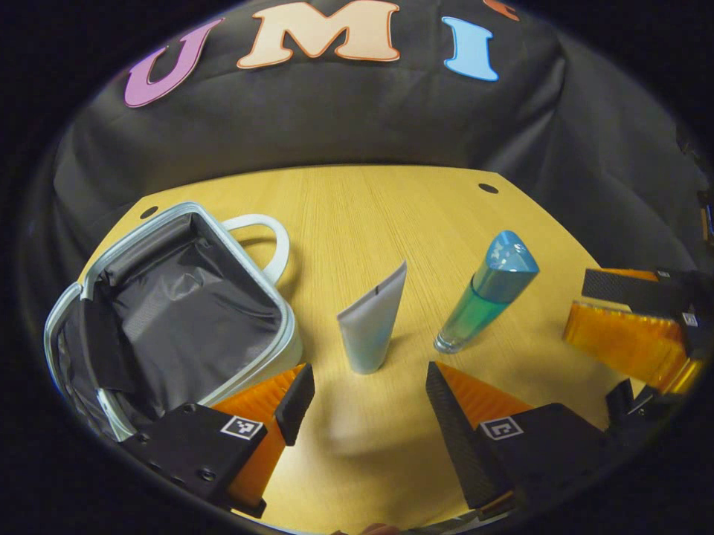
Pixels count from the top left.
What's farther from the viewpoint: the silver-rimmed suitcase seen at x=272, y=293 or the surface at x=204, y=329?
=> The surface at x=204, y=329.
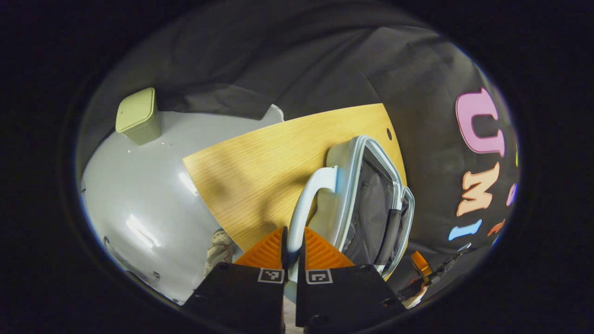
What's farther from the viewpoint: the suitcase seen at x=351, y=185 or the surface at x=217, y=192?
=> The suitcase seen at x=351, y=185.
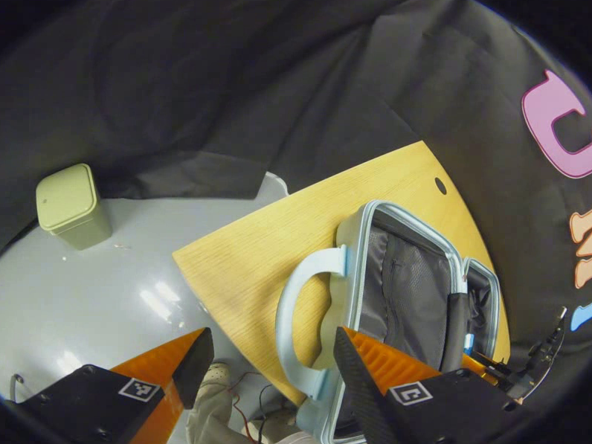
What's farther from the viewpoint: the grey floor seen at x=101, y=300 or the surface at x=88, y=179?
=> The grey floor seen at x=101, y=300.
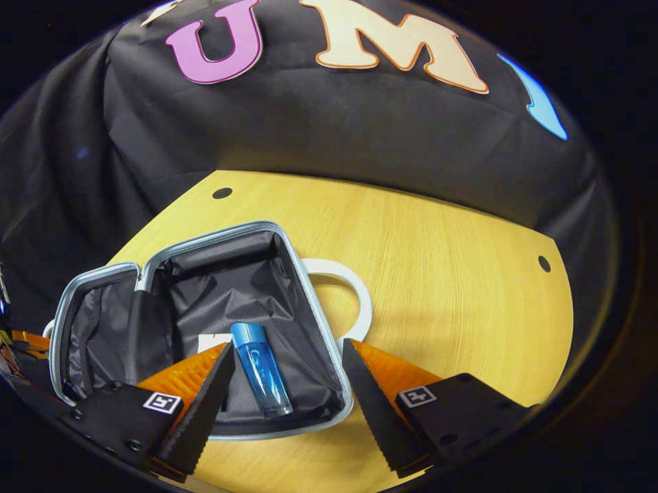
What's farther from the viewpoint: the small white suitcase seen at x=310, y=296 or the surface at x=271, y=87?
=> The surface at x=271, y=87.
